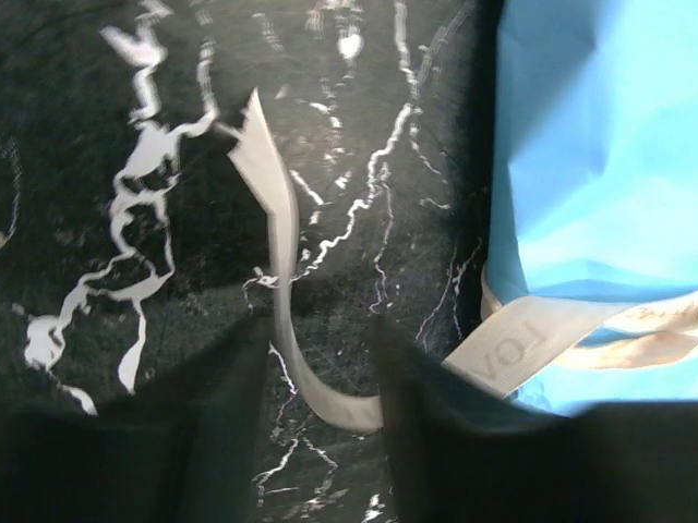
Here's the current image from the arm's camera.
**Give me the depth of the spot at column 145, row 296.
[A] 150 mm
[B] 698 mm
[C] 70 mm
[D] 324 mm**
A

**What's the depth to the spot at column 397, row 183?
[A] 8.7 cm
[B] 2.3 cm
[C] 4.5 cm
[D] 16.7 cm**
D

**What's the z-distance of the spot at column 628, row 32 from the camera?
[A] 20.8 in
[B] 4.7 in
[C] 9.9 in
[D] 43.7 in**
B

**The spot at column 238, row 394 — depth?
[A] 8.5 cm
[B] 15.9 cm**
A

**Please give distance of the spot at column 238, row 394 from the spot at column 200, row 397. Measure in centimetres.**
0.8 cm

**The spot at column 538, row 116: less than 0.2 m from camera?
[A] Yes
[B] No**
A

